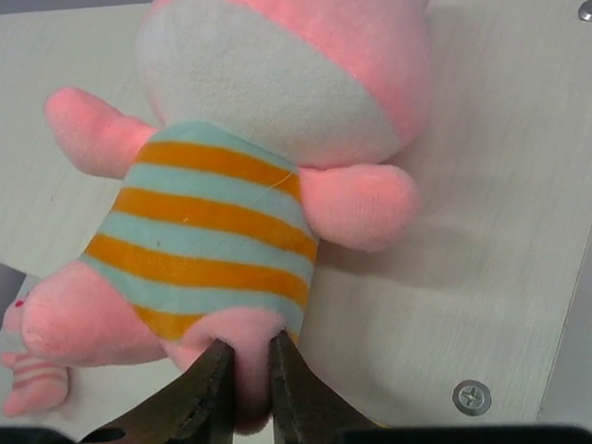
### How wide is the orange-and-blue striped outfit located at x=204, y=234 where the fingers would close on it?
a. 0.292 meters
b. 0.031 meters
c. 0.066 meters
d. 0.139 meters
c.

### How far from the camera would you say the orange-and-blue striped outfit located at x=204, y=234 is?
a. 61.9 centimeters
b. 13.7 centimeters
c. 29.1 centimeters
b.

